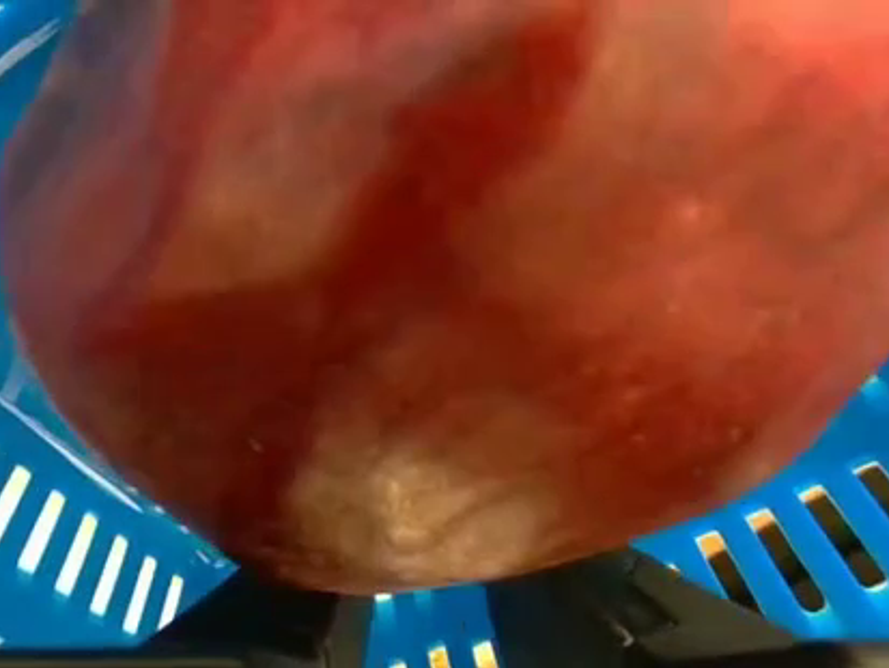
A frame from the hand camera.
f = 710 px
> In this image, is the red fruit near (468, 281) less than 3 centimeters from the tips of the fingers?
Nope
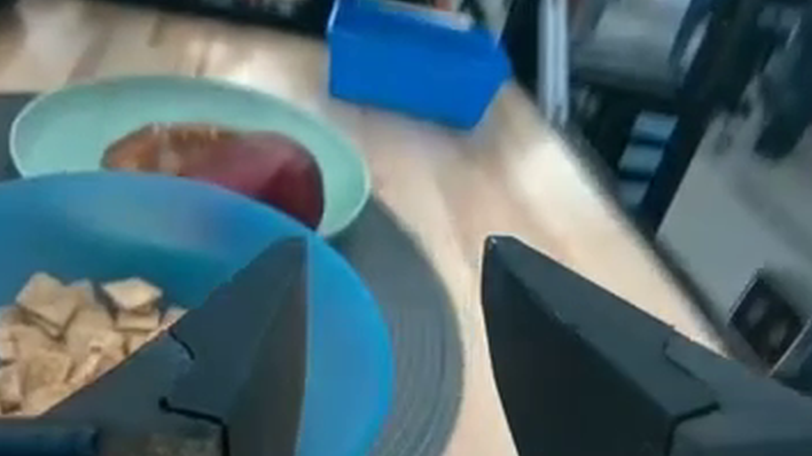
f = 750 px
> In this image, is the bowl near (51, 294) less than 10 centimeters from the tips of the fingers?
Nope
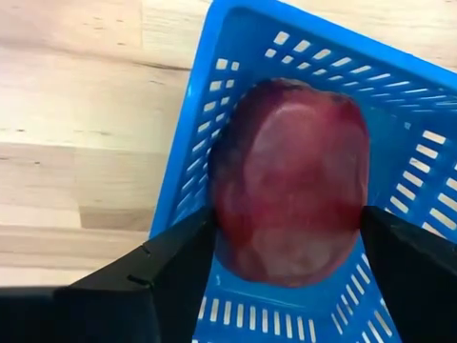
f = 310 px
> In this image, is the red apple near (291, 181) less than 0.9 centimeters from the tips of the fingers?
Nope
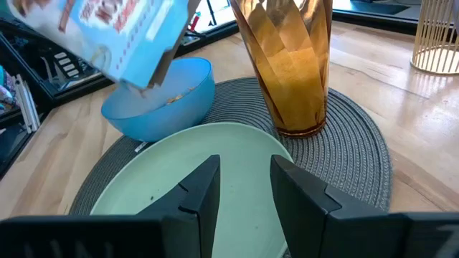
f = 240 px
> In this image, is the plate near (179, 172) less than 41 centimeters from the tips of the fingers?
Yep
